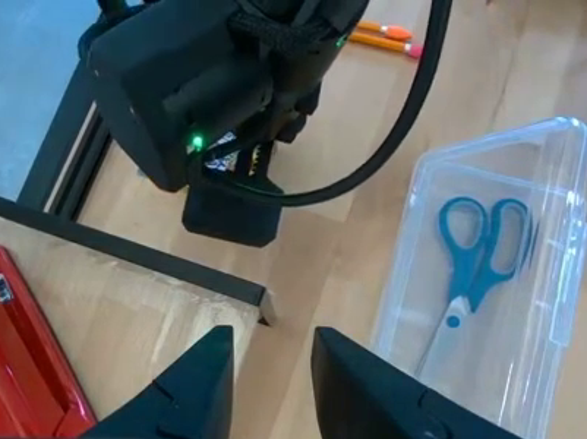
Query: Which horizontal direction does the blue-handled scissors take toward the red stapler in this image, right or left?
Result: left
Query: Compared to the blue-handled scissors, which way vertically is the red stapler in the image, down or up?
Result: down
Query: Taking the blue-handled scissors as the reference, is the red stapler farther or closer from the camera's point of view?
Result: closer
